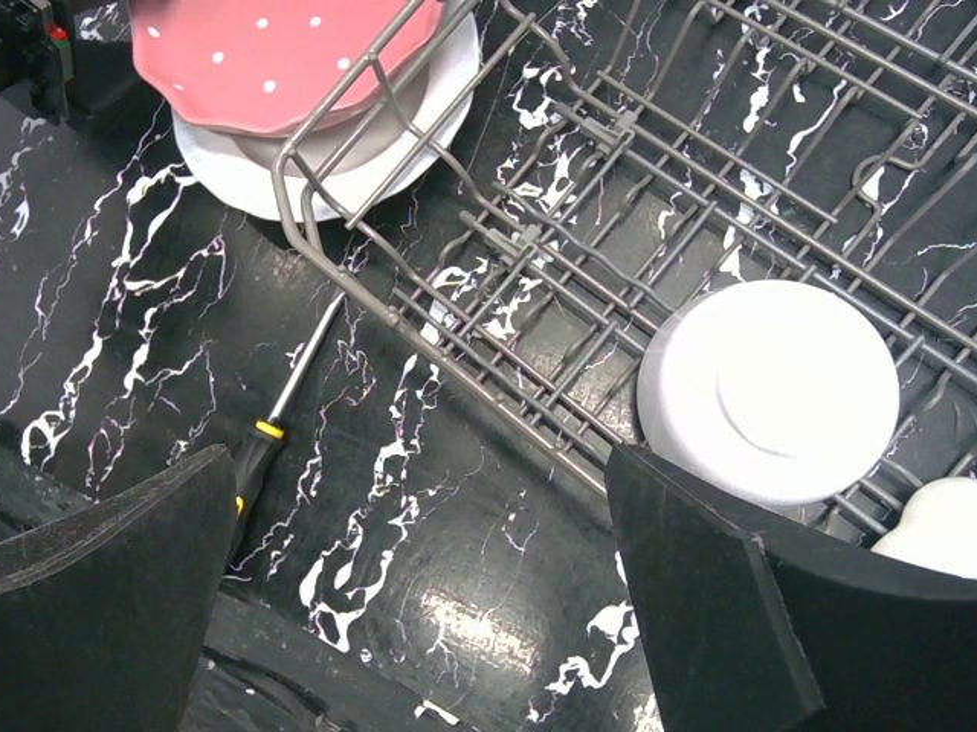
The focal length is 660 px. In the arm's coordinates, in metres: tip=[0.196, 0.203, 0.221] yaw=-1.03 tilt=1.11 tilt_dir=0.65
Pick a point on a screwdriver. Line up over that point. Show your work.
Screwdriver: at (261, 446)
Where the gripper would land: (508, 493)
Error right in the image ≈ -0.131 m
Error up in the image ≈ 0.026 m
Image right, in the arm's axes = (cos(yaw), sin(yaw)) = (cos(-1.03), sin(-1.03)) = (0.515, -0.857)
Image up, in the arm's axes = (-sin(yaw), cos(yaw)) = (0.857, 0.515)
Move = error right * image right + error up * image up = -0.131 * (0.515, -0.857) + 0.026 * (0.857, 0.515) = (-0.045, 0.126) m
Goal = tip + move = (0.196, 0.203) + (-0.045, 0.126) = (0.151, 0.329) m
Distance to move = sqrt((-0.045)^2 + 0.126^2) = 0.134 m
Lined up to begin with (within 0.02 m)? 0.134 >= 0.02, so no
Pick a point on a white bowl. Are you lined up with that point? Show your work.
White bowl: at (770, 374)
Where the gripper would land: (508, 493)
Error right in the image ≈ 0.115 m
Error up in the image ≈ 0.043 m
Image right, in the arm's axes = (cos(yaw), sin(yaw)) = (cos(-1.03), sin(-1.03)) = (0.515, -0.857)
Image up, in the arm's axes = (-sin(yaw), cos(yaw)) = (0.857, 0.515)
Move = error right * image right + error up * image up = 0.115 * (0.515, -0.857) + 0.043 * (0.857, 0.515) = (0.096, -0.076) m
Goal = tip + move = (0.196, 0.203) + (0.096, -0.076) = (0.292, 0.127) m
Distance to move = sqrt(0.096^2 + (-0.076)^2) = 0.122 m
Lined up (within 0.02 m)? 0.122 >= 0.02, so no
